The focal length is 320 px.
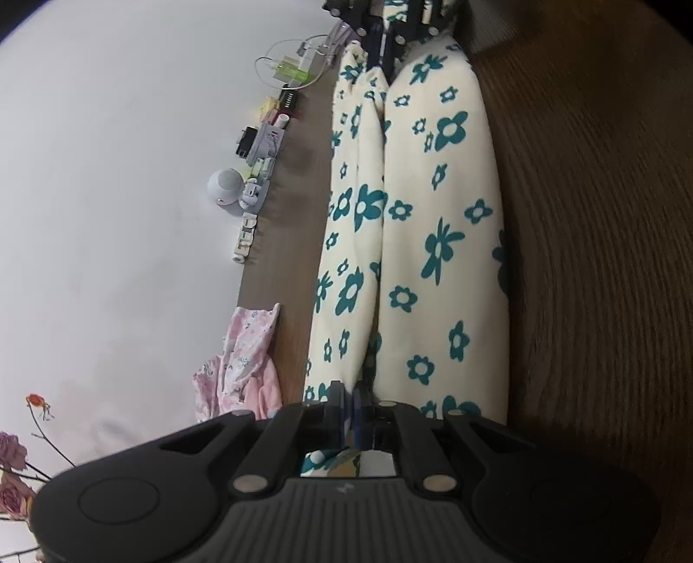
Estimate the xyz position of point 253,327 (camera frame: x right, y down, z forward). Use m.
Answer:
(-0.111, 0.017, 0.377)

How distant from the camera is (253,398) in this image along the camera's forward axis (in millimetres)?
301

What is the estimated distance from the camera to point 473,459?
6.8 centimetres

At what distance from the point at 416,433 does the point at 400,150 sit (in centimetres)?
16.5

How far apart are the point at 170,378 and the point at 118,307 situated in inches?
7.05

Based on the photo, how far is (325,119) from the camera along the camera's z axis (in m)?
0.41

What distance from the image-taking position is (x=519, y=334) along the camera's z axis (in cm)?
10.9

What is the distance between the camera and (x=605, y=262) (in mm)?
82

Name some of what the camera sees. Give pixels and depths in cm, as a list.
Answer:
- bench (584, 216): 9.0 cm
- garment (433, 242): 14.4 cm

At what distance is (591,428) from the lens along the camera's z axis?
2.97 inches

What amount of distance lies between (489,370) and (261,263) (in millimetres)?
468

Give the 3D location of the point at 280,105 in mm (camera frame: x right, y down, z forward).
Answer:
(-173, -543, 704)

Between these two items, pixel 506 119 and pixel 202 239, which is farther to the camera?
pixel 202 239

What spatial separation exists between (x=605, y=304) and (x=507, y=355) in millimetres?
42

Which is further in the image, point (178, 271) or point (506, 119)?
point (178, 271)

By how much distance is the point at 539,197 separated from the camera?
0.358 ft

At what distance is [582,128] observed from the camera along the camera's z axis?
3.51 inches

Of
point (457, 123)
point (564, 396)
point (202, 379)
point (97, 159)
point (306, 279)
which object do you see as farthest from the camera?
point (97, 159)
